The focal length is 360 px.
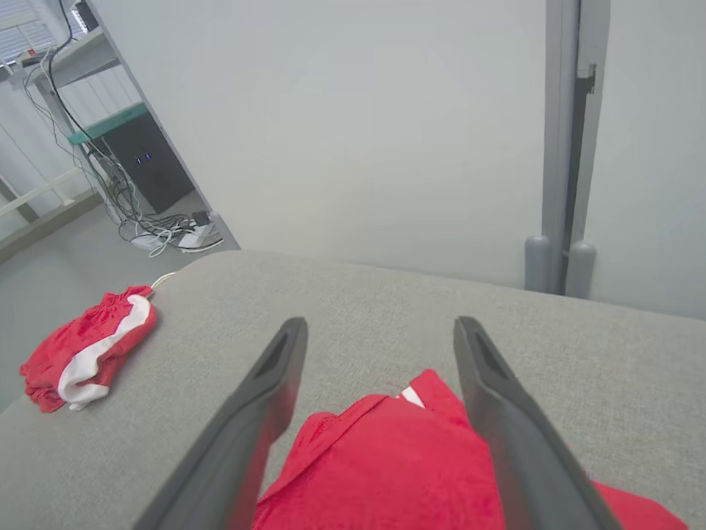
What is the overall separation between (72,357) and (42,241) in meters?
3.288

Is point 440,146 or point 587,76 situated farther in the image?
point 440,146

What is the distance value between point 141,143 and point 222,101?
5.038 ft

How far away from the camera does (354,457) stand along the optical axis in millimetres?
223

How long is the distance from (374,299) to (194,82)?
0.762 m

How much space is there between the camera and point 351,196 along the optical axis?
2.737 ft

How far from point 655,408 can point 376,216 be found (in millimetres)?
655

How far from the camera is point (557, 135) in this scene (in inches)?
20.62

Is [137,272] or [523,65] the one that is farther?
[137,272]

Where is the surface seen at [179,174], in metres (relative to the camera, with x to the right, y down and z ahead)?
(-1.063, -0.551, 2.326)

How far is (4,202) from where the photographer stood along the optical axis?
279.1cm

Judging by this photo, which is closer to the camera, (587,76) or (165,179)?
(587,76)

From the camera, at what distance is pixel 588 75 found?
1.492ft

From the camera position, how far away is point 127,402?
0.391 metres

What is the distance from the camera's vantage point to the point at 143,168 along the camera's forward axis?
212.2 centimetres

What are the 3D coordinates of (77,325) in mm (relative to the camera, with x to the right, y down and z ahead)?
(-379, 84, 508)

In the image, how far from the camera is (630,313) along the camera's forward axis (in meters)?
0.313

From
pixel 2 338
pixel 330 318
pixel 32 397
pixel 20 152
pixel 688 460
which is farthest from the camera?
pixel 20 152

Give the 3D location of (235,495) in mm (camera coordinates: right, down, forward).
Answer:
(-20, 39, 59)

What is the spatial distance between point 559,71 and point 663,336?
0.370 meters

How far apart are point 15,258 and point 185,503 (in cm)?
375.2

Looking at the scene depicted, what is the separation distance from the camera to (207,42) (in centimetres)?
79.4

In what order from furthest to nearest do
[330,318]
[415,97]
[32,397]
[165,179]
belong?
[165,179] > [415,97] > [32,397] > [330,318]
